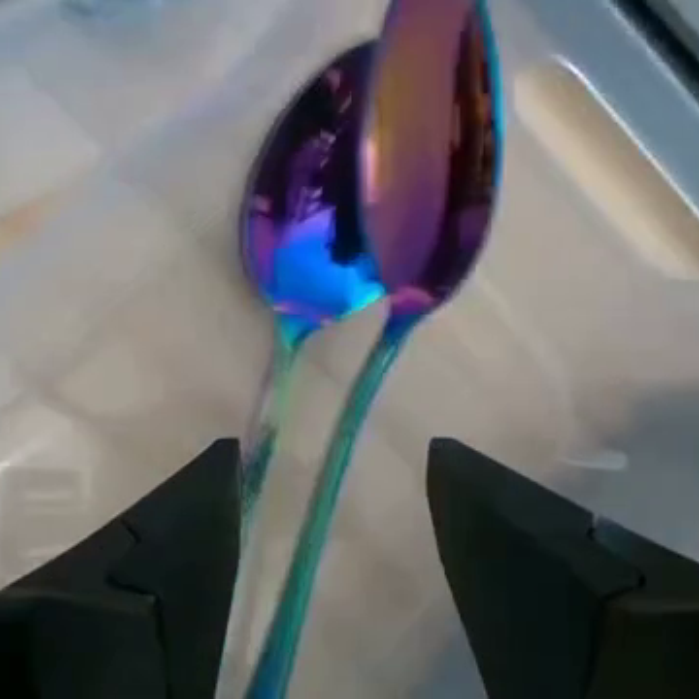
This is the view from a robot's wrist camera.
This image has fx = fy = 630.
move needed by the fingertips to reach the teal handle at pixel [292, 620], gripper frame
No need to be exact. Roughly 1cm left, 7cm down and 3cm forward.
